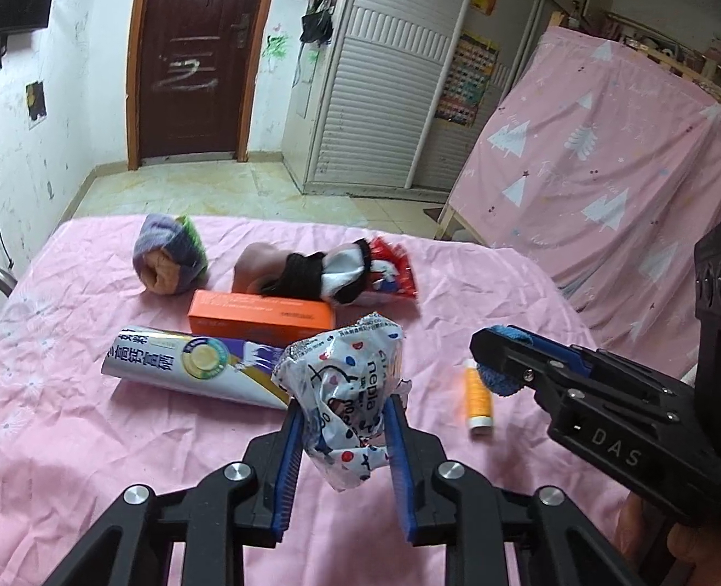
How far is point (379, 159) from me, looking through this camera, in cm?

It's about 208.4 centimeters away.

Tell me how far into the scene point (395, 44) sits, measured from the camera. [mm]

Roughly 1540 millimeters.

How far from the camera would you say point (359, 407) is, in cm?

Roughly 10.4 centimeters from the viewpoint.

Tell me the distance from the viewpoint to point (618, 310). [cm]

The depth is 109.2 centimeters.

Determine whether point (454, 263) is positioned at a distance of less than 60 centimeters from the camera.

Yes.

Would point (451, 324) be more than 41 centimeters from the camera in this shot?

No.

